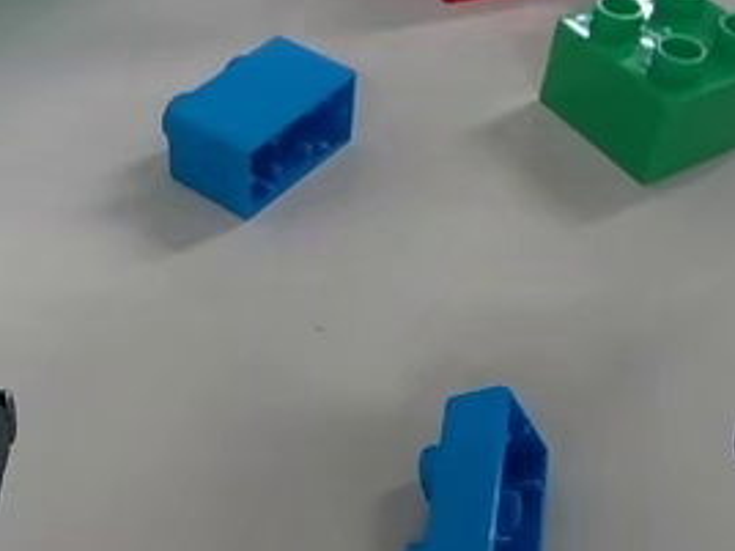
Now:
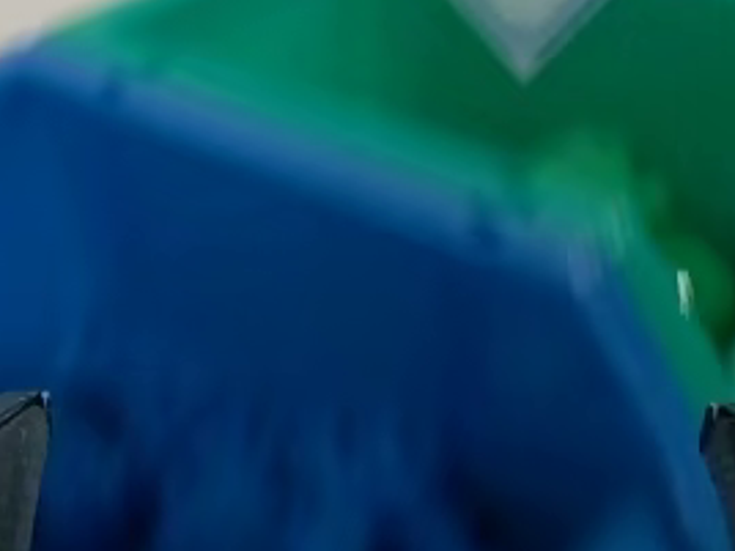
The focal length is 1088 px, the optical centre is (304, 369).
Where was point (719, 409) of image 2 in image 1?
on the gripper
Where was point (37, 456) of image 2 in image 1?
on the gripper
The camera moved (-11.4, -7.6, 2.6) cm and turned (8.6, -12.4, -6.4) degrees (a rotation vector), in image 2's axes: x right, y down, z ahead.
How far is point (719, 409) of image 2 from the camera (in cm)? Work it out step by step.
Match in image 1: it moves with the camera, so can't triangulate
Estimated depth ≈ 10.1 cm
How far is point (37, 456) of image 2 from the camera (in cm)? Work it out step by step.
Match in image 1: it moves with the camera, so can't triangulate
Estimated depth ≈ 10.0 cm
